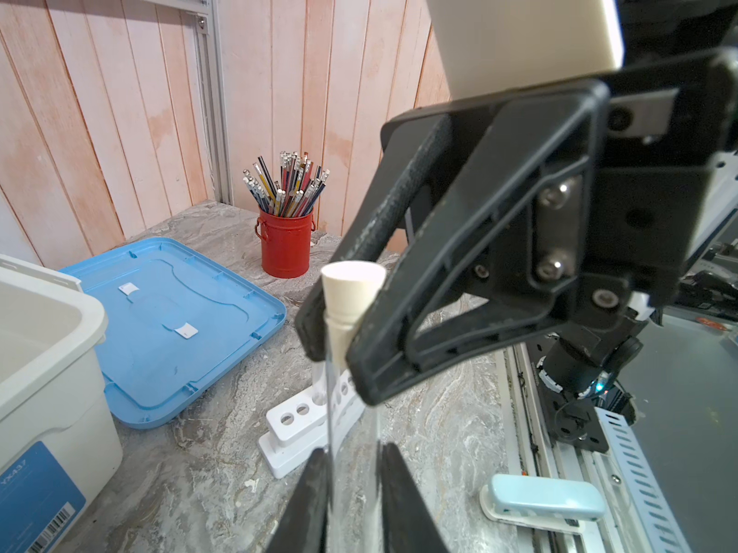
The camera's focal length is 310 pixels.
Q1. Work out how far the white-capped tube at (352, 291) is from the surface at (692, 324). No need to be exact.
A1. Best guess: 37 in.

Q2. Camera-to-surface at (461, 316) range? No need to be exact.
A2. 4 in from the camera.

Q3. In this picture, how far from the camera is the surface at (136, 186)? No need to be exact.
A3. 23 in, roughly.

Q4. Ranking the surface at (206, 427) and the white-capped tube at (352, 291) by distance from the camera, which comes out farther?
A4. The surface at (206, 427), I'd say.

Q5. How far into the scene is the surface at (276, 279), counting from the camera? No need to be exact.
A5. 22 in.

